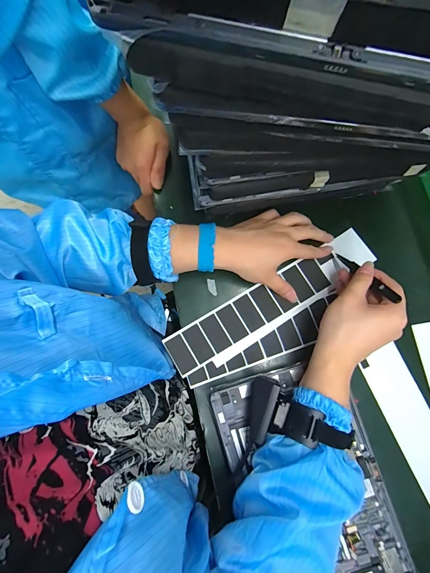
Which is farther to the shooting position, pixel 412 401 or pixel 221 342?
pixel 412 401

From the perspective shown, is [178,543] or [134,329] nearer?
[178,543]

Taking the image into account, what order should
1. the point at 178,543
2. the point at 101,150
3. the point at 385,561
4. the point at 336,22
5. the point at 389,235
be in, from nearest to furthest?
the point at 336,22, the point at 178,543, the point at 385,561, the point at 389,235, the point at 101,150

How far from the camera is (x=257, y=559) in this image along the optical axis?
25.5 cm

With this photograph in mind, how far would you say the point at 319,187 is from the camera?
0.326 meters

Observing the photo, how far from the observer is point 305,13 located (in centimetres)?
14.2

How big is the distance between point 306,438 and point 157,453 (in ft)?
0.477

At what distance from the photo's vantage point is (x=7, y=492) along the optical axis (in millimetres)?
155

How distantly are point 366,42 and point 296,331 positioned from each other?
315mm

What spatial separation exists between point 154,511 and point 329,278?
334 millimetres

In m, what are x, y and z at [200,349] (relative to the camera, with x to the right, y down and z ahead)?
(-0.019, 0.085, 0.398)

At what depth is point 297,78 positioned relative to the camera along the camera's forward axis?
156 mm

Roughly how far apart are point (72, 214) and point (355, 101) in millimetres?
285

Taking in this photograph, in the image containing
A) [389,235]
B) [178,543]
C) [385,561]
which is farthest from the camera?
[389,235]

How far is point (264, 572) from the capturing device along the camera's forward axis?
255mm

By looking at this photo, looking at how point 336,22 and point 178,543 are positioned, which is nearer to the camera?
point 336,22

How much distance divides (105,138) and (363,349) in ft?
1.567

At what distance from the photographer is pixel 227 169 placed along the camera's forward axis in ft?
0.945

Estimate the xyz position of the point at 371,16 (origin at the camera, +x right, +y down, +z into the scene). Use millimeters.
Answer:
(73, -126, 137)

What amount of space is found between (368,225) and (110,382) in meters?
0.407

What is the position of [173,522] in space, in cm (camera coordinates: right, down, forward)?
(-3.1, 17.5, 21.8)

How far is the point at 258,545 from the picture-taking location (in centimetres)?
25.8

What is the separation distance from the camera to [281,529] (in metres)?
0.254
